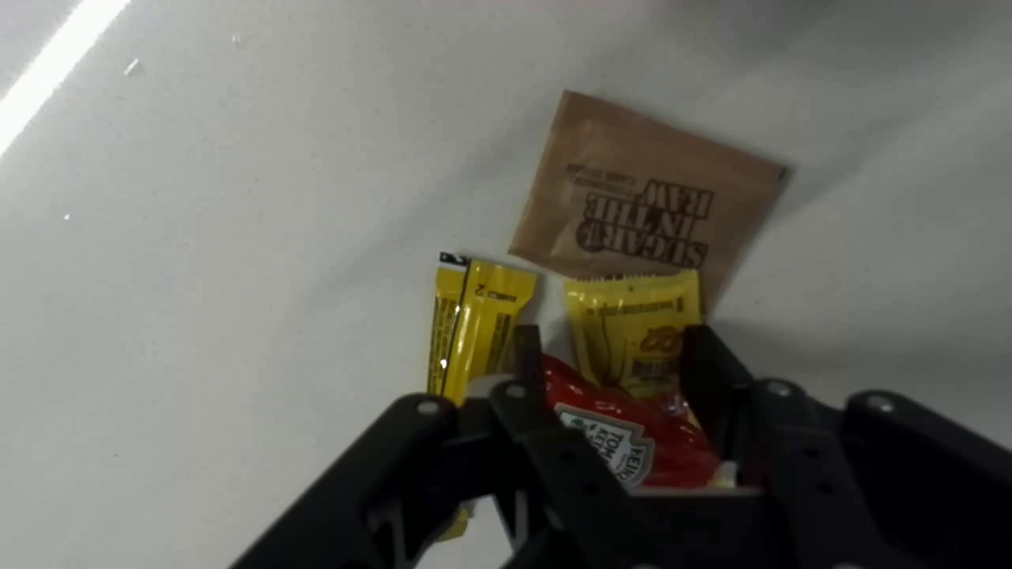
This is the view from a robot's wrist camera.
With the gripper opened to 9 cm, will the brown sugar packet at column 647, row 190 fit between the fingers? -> yep
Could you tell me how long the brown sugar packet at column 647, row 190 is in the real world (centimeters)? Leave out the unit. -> 6.4
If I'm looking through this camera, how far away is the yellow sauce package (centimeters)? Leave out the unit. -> 17.2
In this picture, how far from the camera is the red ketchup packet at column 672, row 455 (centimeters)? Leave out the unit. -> 18.0
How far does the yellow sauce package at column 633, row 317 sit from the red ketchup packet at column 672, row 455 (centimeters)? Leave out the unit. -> 4.6
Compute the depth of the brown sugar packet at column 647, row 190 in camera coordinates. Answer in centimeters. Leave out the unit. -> 16.2
